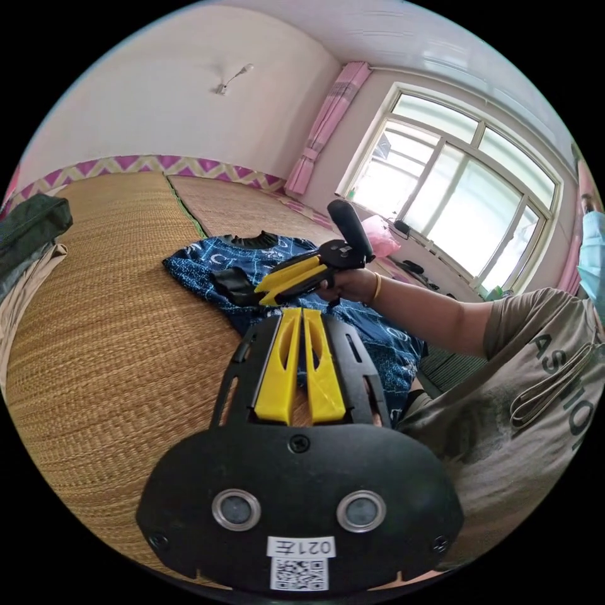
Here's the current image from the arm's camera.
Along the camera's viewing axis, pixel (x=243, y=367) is 8 cm out.
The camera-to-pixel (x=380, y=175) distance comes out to 171 cm.
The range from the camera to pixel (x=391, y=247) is 130 cm.
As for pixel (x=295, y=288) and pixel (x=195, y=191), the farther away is pixel (x=195, y=191).
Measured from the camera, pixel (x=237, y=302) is 31 cm away.
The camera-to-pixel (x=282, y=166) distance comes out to 205 cm.
